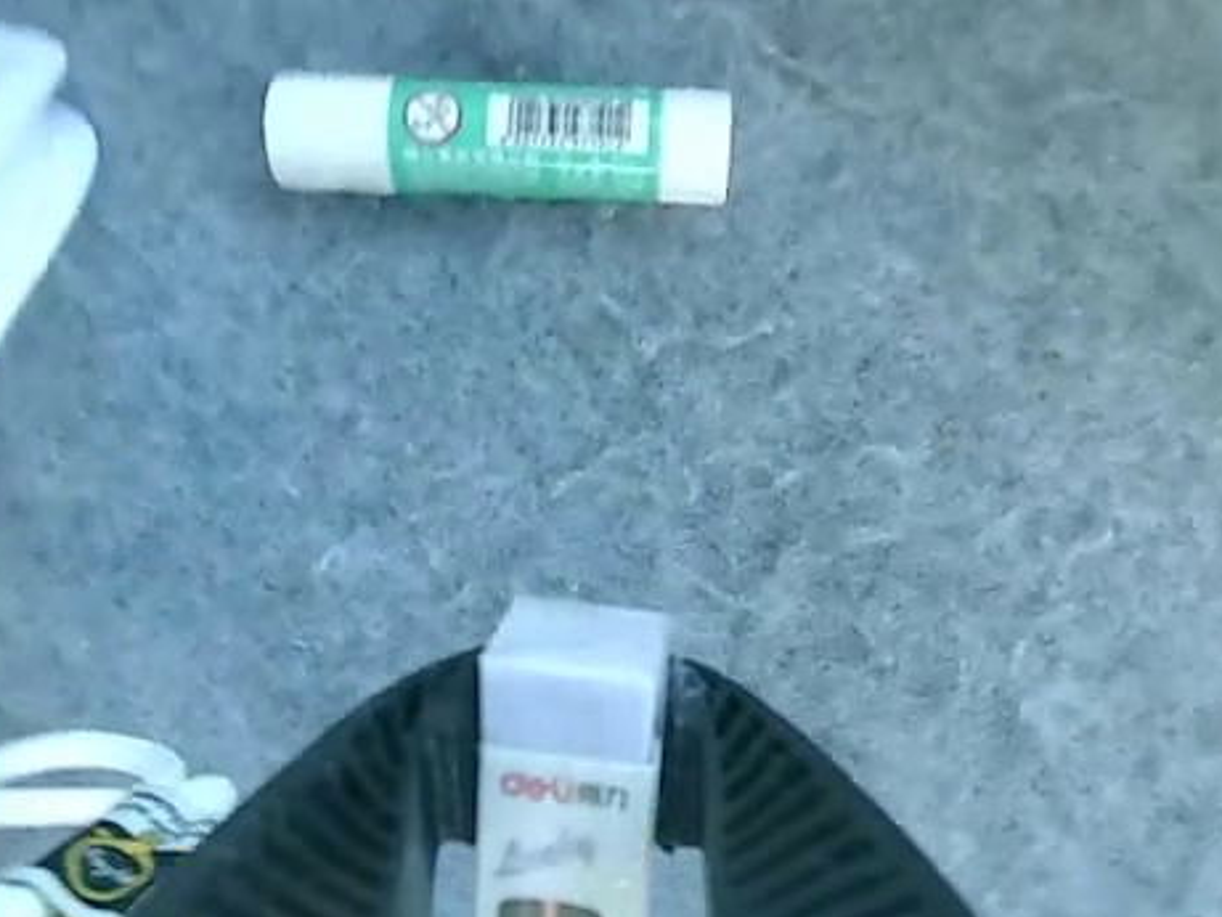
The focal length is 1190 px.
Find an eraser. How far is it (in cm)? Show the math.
Location: (568, 846)
Edge pixels: (479, 848), (651, 852)
Span in pixels = √((651 − 479)² + (852 − 848)²) = 172 px
Physical span ≈ 1.7 cm
Distance = focal length × physical span ÷ span in pixels = 1190 × 1.7 ÷ 172 = 11.8 cm
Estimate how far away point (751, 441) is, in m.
0.231
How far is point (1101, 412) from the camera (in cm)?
22.9
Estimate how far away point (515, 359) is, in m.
0.231
